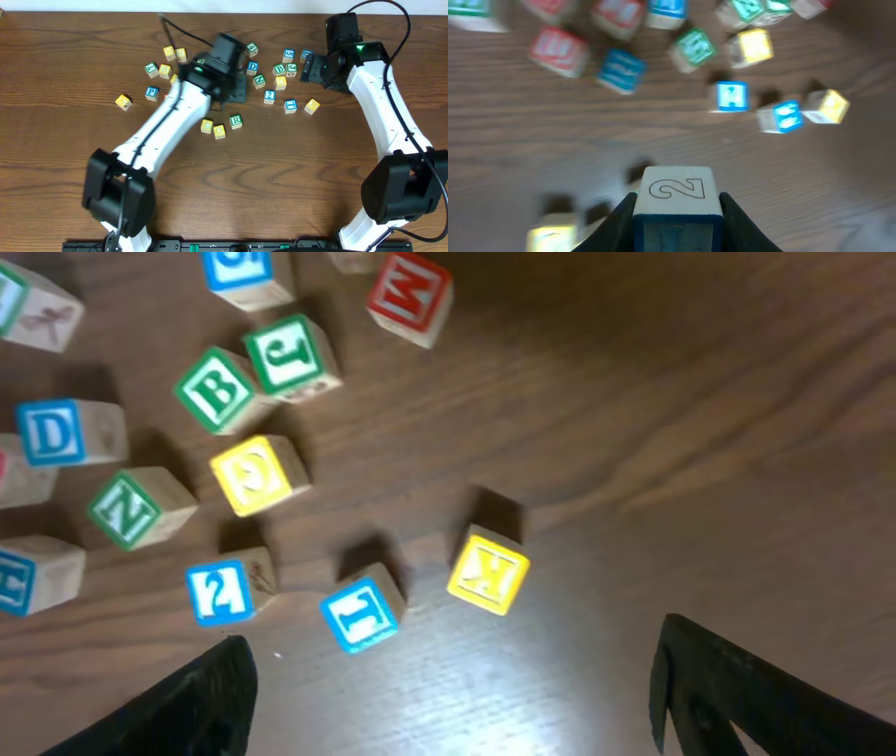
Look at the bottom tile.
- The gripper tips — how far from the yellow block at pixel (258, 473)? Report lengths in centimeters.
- roughly 15.4 cm
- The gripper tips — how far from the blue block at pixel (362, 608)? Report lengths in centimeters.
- roughly 12.9 cm
